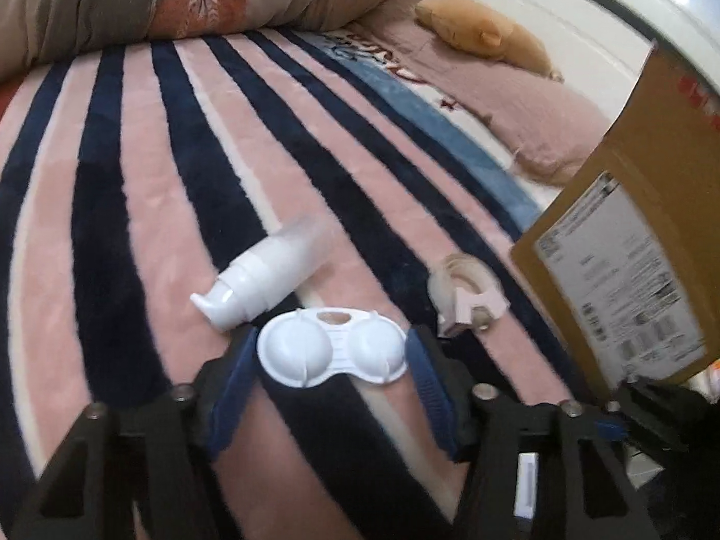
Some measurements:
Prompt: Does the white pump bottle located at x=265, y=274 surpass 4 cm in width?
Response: No

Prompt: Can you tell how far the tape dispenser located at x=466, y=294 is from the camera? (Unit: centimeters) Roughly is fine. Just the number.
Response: 14

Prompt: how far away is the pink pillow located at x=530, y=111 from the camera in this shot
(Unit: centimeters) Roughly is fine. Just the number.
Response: 30

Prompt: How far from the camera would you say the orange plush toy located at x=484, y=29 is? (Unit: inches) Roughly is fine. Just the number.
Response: 13

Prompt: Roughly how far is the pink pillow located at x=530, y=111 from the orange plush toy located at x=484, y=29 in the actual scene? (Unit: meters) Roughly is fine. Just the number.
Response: 0.15

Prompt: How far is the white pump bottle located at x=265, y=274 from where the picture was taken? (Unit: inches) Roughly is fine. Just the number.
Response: 5

